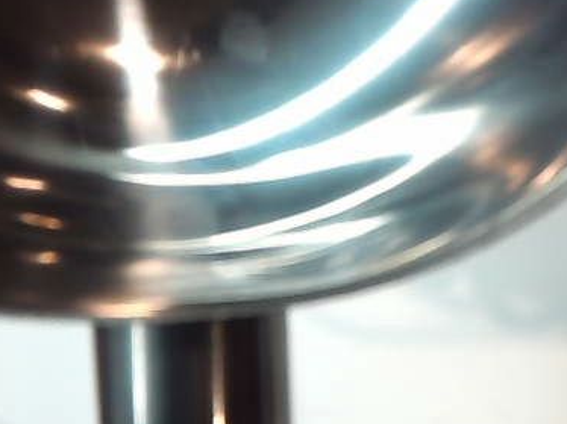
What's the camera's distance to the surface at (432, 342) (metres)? approximately 0.314 metres
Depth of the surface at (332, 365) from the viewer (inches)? approximately 12.8 inches
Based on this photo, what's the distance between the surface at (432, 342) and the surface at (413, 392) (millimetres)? approximately 26 millimetres
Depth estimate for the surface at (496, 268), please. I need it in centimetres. approximately 30.8 centimetres
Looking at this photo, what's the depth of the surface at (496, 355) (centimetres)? approximately 30.6 centimetres
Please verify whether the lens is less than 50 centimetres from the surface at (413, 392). yes
